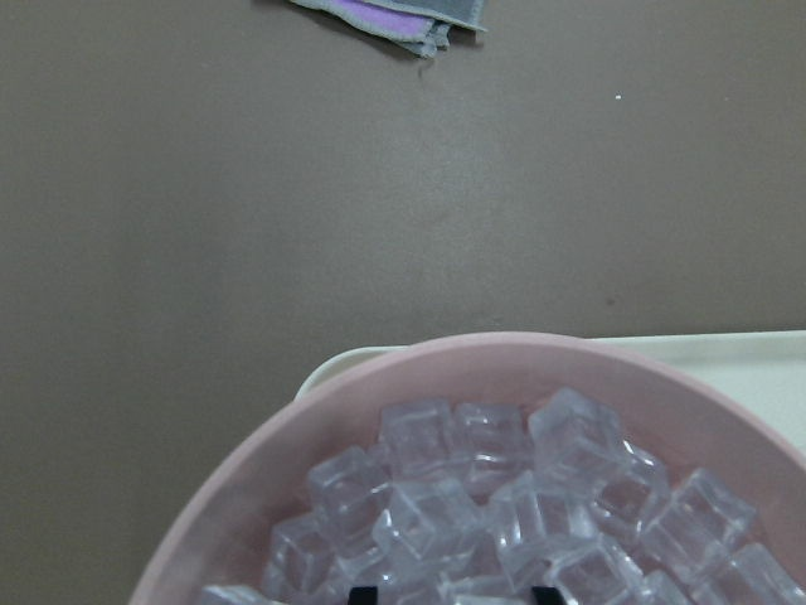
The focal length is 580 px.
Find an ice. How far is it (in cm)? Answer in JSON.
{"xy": [707, 519], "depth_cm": 16.9}
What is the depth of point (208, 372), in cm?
25.5
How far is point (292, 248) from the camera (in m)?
0.28
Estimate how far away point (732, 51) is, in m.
0.34
